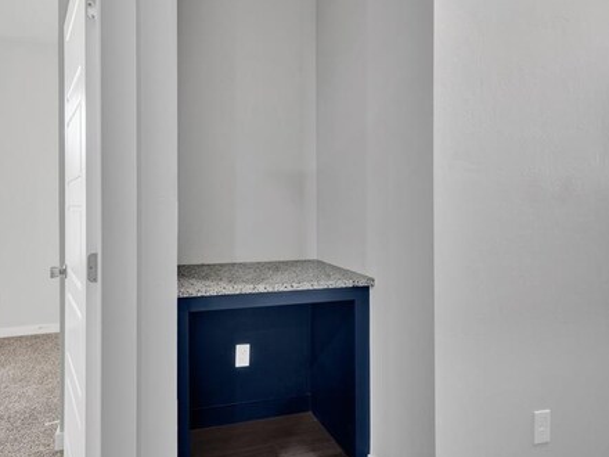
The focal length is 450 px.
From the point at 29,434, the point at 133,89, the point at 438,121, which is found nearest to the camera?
the point at 133,89

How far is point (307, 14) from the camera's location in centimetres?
248

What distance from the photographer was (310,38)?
2.49 m

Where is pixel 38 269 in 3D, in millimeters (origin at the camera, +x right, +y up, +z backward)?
(-2394, -365, -3916)

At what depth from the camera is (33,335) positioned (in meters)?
3.87

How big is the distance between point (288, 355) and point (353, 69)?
151 cm

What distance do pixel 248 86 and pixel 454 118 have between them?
121cm

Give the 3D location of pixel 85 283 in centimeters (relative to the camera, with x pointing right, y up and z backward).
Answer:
(-65, -16, -130)

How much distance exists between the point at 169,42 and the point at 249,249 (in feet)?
4.21

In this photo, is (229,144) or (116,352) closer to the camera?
(116,352)

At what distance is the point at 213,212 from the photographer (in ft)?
7.63

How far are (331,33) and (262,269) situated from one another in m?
1.26

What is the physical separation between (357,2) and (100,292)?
65.8 inches

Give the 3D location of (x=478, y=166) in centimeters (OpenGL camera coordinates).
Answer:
(60, 22, -160)

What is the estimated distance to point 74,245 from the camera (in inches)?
63.1

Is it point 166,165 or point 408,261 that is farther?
point 408,261

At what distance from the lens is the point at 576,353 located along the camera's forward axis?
1.78 metres

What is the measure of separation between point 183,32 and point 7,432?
2.23 meters

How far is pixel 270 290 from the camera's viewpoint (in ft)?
5.94

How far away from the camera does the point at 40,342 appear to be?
3681 mm

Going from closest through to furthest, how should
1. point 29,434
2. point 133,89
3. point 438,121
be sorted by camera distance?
point 133,89
point 438,121
point 29,434

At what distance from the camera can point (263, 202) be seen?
242cm
